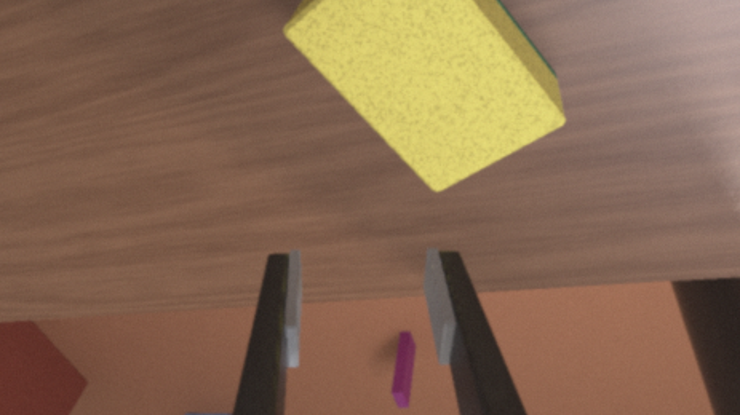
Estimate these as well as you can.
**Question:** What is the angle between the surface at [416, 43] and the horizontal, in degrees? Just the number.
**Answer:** 0

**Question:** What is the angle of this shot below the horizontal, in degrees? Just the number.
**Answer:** 48

